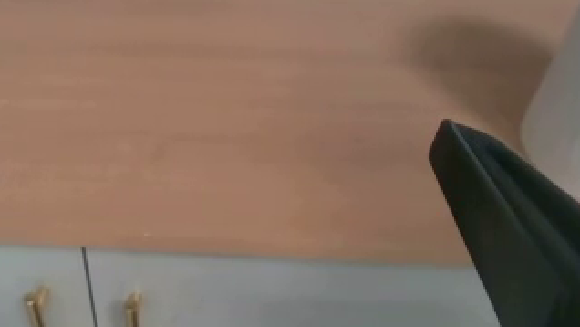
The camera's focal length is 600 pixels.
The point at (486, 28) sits 27.6 inches from the camera.
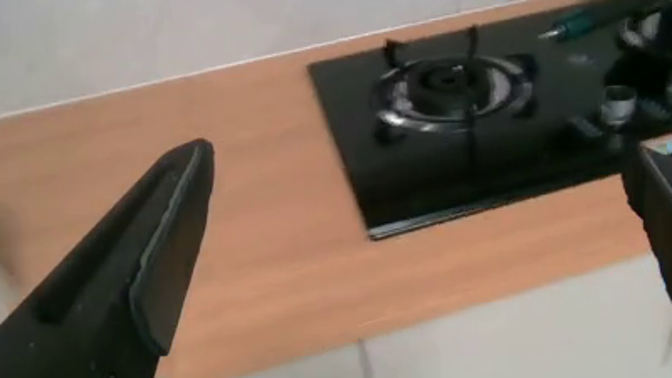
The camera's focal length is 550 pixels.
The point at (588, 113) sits 24.9 inches from the camera.
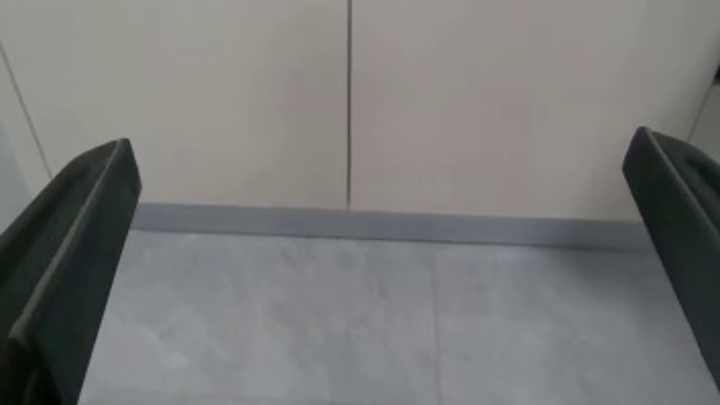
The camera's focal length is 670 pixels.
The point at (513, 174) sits 34.3 inches from the camera.
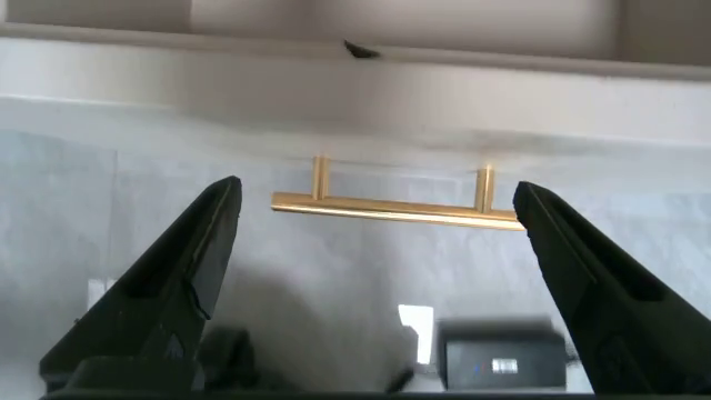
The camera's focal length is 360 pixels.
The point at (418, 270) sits 11.4 inches from the camera.
